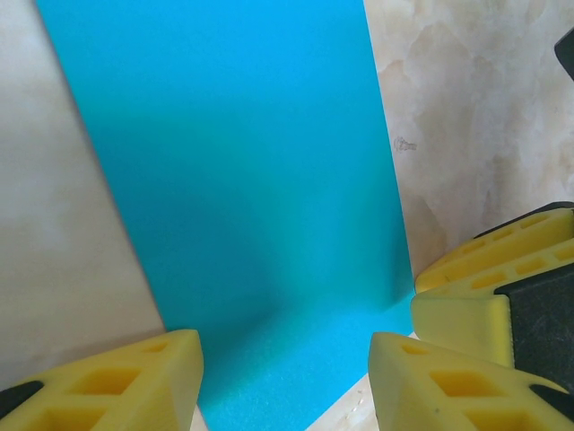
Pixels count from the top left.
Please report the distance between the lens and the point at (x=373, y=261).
0.13 m

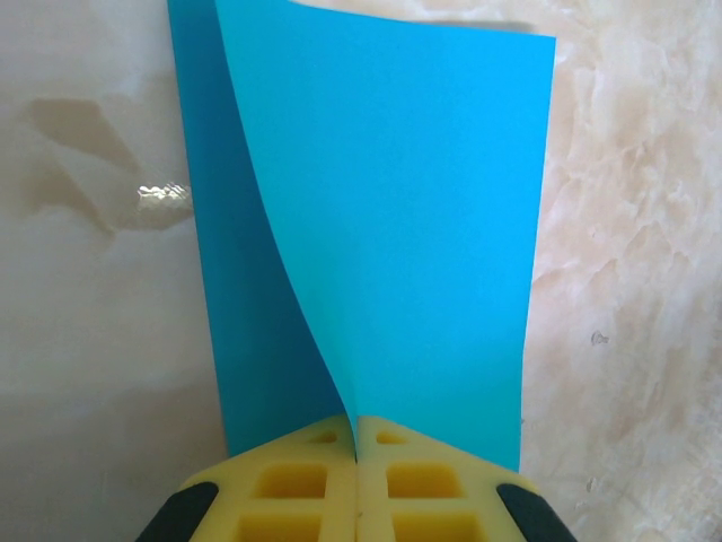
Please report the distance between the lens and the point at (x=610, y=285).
0.17 m

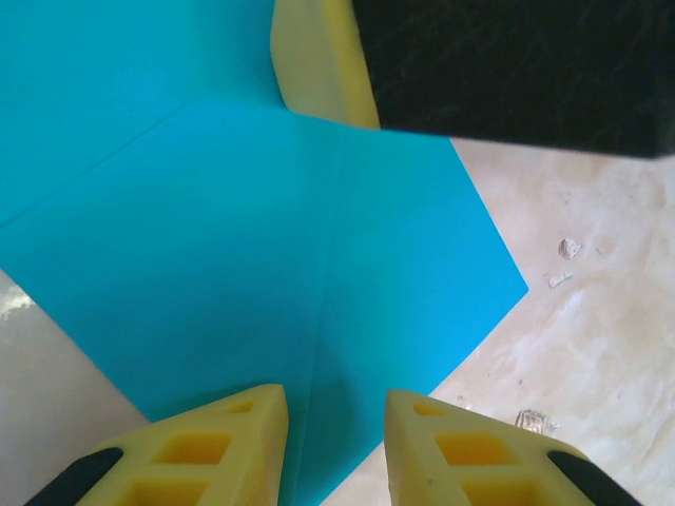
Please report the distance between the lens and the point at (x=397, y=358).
0.11 m

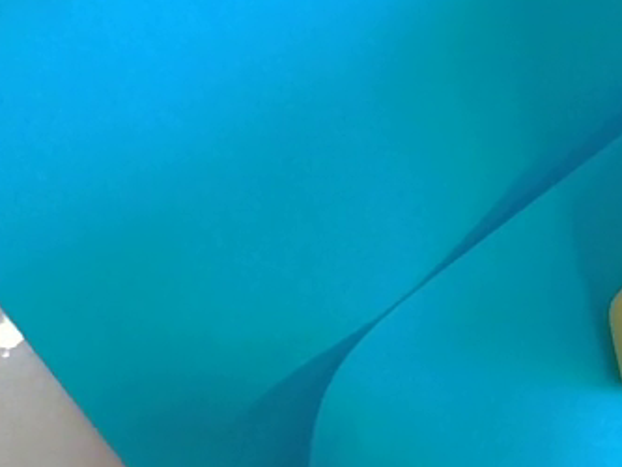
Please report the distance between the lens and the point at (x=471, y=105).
0.09 m

